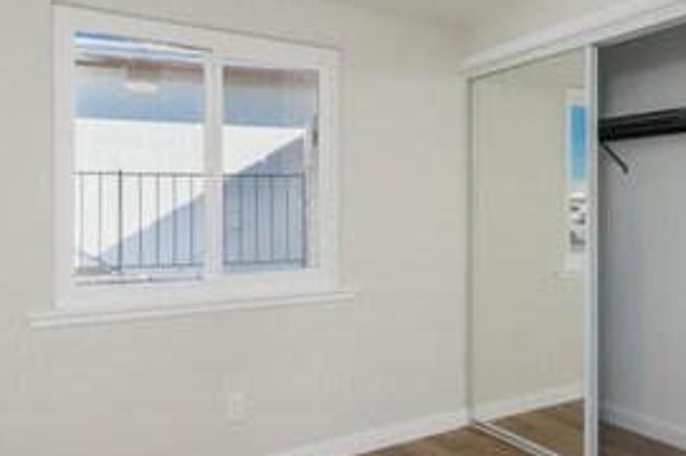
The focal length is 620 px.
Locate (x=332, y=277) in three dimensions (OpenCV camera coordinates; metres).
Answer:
(-0.01, 0.26, 3.45)

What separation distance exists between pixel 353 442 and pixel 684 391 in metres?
1.79

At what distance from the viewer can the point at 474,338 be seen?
3.72 m

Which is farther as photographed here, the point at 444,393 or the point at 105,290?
the point at 444,393

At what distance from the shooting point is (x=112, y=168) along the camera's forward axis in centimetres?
310

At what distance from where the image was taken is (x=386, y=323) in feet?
11.6

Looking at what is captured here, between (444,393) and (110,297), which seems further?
(444,393)

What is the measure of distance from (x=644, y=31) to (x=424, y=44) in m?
1.40

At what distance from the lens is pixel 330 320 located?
3.40 m

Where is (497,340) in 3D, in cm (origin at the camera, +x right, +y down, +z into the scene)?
(94, 66, 358)

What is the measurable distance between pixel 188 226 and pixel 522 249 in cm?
175

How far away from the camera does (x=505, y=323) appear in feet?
11.6

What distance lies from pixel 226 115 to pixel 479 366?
2.01 metres

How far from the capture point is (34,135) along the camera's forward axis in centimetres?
284

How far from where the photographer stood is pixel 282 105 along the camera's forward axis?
3411mm

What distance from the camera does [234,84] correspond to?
3299mm

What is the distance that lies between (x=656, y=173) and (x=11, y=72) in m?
3.04

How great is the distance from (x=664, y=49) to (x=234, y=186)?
240 centimetres

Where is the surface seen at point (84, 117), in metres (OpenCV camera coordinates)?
(-1.06, -0.49, 3.00)

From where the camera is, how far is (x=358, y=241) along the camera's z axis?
3.47 metres
